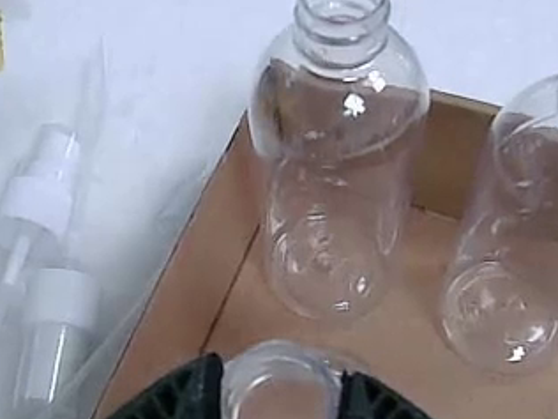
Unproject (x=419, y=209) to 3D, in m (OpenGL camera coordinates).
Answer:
(0.048, 0.000, -0.271)

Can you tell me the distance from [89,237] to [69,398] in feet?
0.19

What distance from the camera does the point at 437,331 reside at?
9.81 inches

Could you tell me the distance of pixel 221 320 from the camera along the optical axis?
254 mm

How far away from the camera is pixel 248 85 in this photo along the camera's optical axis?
0.30 m

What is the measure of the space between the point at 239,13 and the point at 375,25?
6.89 inches

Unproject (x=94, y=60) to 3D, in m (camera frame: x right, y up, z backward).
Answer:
(-0.070, 0.056, -0.313)

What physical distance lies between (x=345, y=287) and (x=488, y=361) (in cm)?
5.0

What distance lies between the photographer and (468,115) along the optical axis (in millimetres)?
224

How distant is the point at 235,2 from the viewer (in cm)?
33.0

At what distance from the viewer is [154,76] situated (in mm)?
308

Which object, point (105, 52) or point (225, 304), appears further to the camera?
point (105, 52)

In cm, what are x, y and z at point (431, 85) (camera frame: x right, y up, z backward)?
(5.7, 4.6, -30.3)

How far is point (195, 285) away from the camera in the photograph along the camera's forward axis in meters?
0.23

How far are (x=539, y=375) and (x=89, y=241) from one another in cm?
15.0

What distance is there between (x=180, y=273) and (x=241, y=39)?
0.13 metres

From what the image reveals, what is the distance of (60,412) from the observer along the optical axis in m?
0.23

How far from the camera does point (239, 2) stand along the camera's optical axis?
0.33 metres

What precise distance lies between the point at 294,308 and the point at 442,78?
0.11 m
